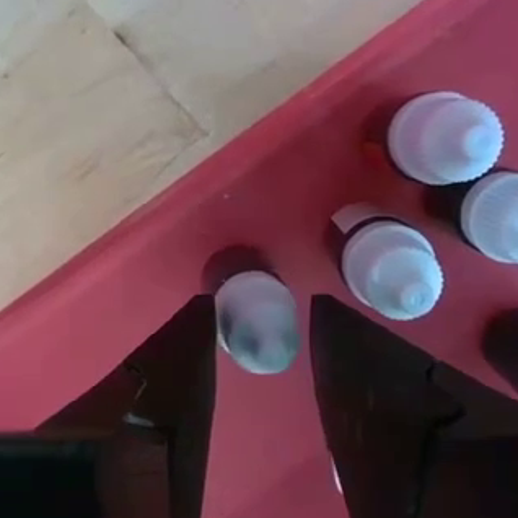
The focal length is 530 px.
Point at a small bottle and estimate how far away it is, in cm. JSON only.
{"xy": [390, 263], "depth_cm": 9.6}
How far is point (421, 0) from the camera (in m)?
0.126
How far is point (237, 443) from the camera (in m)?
0.153
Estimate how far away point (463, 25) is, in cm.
12.6
